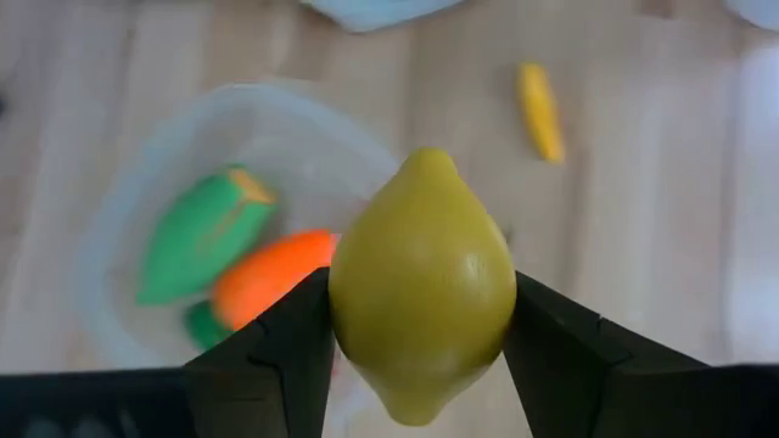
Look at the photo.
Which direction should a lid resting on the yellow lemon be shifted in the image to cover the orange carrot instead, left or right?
left
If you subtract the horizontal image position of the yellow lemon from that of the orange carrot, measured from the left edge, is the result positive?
no
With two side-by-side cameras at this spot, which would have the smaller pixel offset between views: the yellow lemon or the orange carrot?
the orange carrot
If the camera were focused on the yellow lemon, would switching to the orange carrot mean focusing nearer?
no
